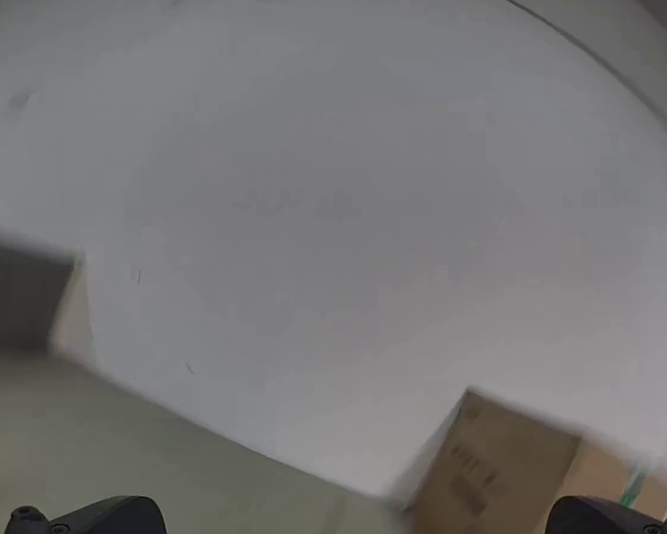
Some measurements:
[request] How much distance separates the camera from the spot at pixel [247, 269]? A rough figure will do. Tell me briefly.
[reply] Depth: 1106 millimeters.
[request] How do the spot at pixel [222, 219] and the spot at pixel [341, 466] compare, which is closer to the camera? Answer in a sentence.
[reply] The spot at pixel [341, 466] is in front.
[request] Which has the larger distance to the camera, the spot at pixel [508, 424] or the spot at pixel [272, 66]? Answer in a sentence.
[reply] The more distant is the spot at pixel [272, 66].
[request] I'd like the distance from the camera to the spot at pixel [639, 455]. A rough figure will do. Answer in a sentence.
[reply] Its depth is about 1006 millimeters.
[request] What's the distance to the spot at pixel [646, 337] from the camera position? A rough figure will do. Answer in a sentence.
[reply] It's about 1103 millimeters away.
